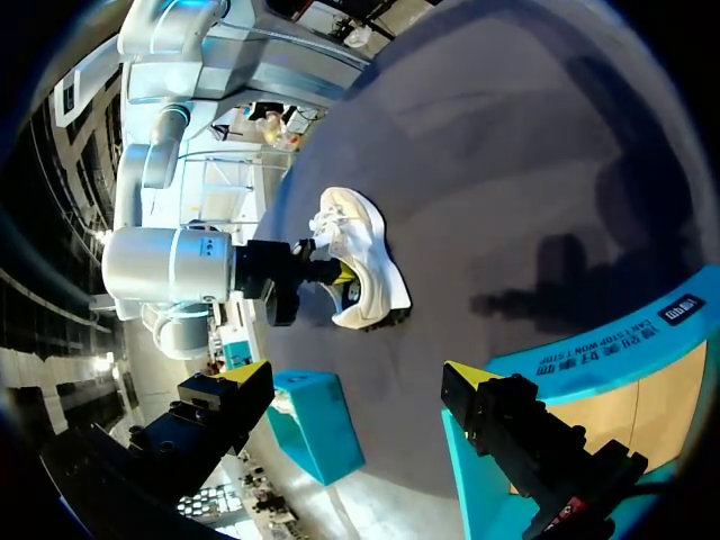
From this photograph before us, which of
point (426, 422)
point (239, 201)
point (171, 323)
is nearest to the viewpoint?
point (171, 323)

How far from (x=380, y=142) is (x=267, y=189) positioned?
3.142 m

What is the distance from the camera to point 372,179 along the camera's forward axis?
43.0 centimetres

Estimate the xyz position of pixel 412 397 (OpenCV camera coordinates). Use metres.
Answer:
(0.100, 0.225, 0.390)

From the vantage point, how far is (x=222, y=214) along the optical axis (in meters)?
4.105

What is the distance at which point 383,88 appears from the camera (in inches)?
14.96

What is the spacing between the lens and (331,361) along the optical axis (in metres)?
0.591

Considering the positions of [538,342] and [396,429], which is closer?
[538,342]

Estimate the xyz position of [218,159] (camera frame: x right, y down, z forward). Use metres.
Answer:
(-2.002, -1.676, 2.702)

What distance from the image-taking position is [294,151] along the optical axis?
241.1cm

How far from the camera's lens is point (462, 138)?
0.282m

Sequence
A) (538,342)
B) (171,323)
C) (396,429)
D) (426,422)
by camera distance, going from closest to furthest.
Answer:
(538,342), (171,323), (426,422), (396,429)

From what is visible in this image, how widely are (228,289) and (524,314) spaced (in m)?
0.372

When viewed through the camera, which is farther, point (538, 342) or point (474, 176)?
point (474, 176)

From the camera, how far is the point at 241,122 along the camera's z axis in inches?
92.88

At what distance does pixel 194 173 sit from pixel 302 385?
3759 mm

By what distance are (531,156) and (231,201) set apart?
4668 millimetres

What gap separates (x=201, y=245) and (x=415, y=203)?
315mm

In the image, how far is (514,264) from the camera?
0.824 feet

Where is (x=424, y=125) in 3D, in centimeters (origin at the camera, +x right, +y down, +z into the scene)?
(11.1, -24.9, 32.7)

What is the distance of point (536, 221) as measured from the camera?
22.3 cm

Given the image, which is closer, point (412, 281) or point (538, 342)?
point (538, 342)
